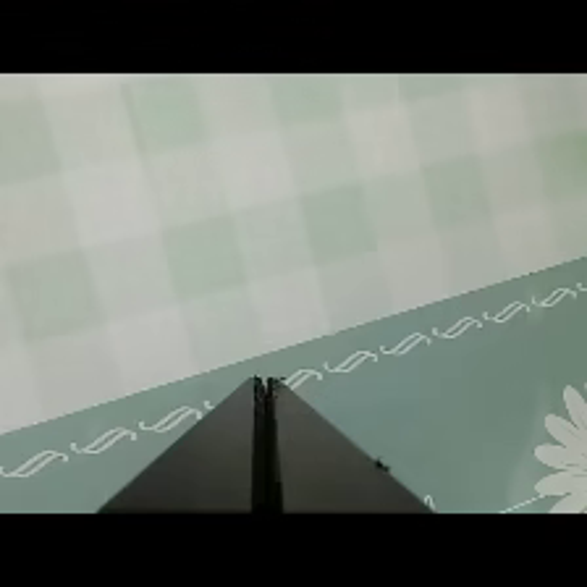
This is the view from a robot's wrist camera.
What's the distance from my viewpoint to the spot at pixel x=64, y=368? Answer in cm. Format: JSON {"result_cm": 31.2}
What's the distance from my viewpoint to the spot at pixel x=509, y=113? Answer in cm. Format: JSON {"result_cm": 38.2}
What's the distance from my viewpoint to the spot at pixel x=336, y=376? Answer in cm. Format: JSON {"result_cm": 35.0}
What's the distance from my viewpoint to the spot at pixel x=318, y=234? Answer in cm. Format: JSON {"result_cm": 34.9}
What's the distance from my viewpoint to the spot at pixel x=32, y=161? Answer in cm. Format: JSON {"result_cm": 30.9}
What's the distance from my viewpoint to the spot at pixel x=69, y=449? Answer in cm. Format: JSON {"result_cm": 31.2}
